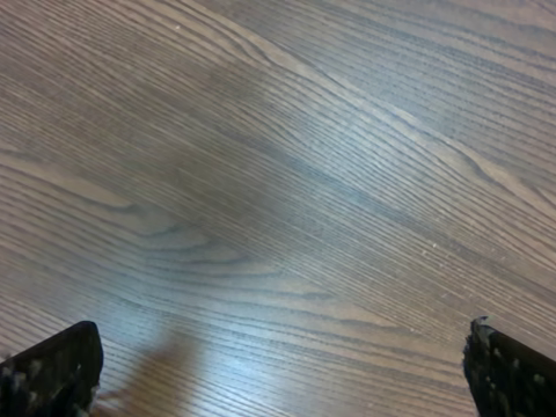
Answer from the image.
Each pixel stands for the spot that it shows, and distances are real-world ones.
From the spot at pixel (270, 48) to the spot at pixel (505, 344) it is twenty-seven centimetres.
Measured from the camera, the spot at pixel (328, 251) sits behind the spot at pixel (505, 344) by twenty-four centimetres.
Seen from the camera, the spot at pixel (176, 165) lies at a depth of thirty centimetres.
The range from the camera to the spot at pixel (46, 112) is twenty-nine centimetres.
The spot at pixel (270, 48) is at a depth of twenty-nine centimetres.
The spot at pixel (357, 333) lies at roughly thirty-four centimetres from the camera.
